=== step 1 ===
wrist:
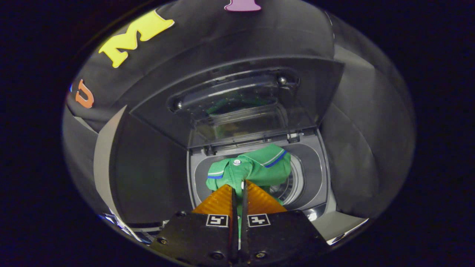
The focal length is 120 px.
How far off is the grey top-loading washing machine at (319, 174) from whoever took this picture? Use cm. about 22.9 cm
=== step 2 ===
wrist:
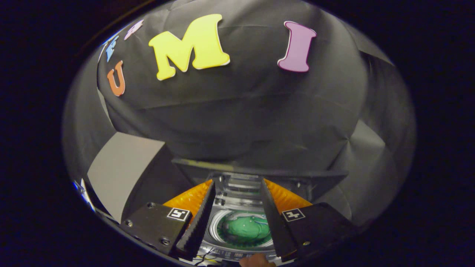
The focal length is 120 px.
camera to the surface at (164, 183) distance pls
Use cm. about 24.4 cm
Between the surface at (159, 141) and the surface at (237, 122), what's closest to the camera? the surface at (237, 122)
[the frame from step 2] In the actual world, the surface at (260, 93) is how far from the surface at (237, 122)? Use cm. about 22.3 cm
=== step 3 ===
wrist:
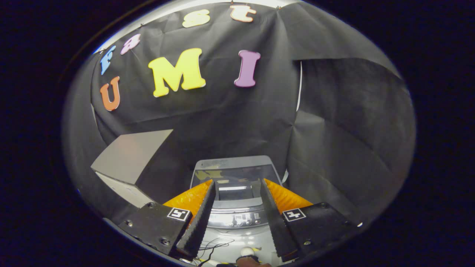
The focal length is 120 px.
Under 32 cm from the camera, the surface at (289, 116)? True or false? false
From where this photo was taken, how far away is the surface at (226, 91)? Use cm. about 72.7 cm
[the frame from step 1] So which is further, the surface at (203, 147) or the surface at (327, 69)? the surface at (203, 147)
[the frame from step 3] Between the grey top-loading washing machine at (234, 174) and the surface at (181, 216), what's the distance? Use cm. about 47.2 cm
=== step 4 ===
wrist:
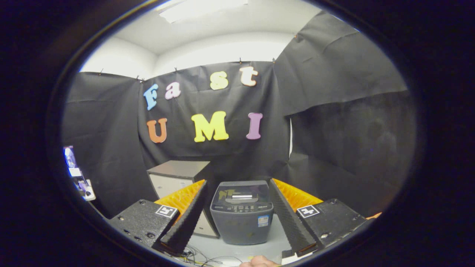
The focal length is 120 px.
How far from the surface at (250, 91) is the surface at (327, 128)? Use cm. about 84.0 cm
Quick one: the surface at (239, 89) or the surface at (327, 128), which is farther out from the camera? the surface at (239, 89)
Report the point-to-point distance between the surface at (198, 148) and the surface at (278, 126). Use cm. about 85.7 cm
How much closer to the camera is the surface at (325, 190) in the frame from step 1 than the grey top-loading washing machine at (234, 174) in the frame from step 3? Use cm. 30.8 cm
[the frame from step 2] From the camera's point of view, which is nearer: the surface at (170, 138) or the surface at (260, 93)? the surface at (260, 93)
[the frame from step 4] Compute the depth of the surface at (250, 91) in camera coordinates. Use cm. about 114.0 cm
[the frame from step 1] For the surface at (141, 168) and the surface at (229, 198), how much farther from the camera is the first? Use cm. about 10.7 cm
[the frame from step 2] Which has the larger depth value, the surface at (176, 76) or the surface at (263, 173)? the surface at (176, 76)
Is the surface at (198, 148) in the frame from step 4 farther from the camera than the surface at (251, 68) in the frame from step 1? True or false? true
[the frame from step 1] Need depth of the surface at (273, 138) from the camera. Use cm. about 29.5 cm
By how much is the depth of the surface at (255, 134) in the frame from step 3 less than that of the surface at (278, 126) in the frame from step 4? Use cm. 15.8 cm
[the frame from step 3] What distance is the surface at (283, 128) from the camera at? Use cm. about 84.2 cm
